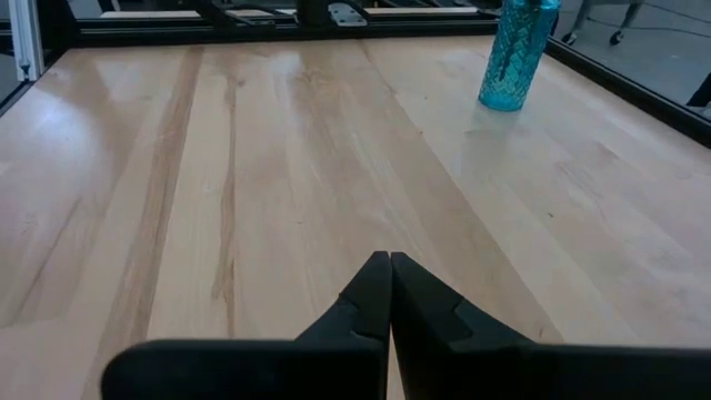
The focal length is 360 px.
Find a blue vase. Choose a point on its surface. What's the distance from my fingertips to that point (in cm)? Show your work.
Where the fingertips would meet: at (392, 263), depth ≈ 10.9 cm
Blue vase: at (529, 16), depth ≈ 36.5 cm
Forward = object depth − fingertip depth = 36.5 − 10.9 = 25.6 cm
Right of the fingertips ≈ 16.6 cm
Down from the fingertips ≈ -20.9 cm
Total distance = √(forward² + right² + down²) = √(25.6² + 16.6² + (-20.9)²) = 37.0 cm
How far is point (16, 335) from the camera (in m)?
0.196
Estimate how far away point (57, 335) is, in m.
0.197
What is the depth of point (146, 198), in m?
0.283
